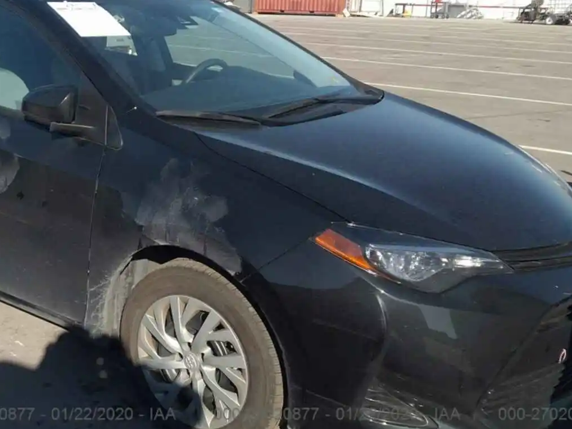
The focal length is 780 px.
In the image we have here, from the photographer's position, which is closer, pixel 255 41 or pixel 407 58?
pixel 255 41

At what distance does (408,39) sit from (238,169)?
24311mm

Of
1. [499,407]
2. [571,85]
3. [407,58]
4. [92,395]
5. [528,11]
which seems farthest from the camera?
[528,11]

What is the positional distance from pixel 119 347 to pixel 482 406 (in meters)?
1.44

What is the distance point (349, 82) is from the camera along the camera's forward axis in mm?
4278

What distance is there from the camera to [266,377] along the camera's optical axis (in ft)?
9.09

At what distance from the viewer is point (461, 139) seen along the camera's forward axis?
11.9 ft

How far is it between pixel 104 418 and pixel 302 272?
116 cm

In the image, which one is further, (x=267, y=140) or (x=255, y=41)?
(x=255, y=41)

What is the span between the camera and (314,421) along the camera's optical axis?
2.73 metres

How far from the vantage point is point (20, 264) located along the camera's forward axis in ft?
10.8

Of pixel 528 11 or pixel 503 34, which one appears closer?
pixel 503 34

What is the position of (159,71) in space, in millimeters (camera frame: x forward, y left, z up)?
(3420, 562, 634)

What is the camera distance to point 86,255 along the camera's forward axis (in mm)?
3085

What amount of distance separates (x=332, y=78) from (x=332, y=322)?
6.38 feet

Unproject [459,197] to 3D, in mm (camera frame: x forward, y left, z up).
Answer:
(2943, -628, 61)

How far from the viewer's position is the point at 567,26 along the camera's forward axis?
4238 centimetres

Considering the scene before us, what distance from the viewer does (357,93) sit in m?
4.08

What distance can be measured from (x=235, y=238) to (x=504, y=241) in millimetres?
922

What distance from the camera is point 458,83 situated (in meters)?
14.0

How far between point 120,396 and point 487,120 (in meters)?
7.89

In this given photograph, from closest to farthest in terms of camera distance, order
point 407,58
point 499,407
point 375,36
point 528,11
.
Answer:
point 499,407 → point 407,58 → point 375,36 → point 528,11

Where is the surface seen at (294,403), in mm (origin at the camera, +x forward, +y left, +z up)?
(2750, -27, -660)
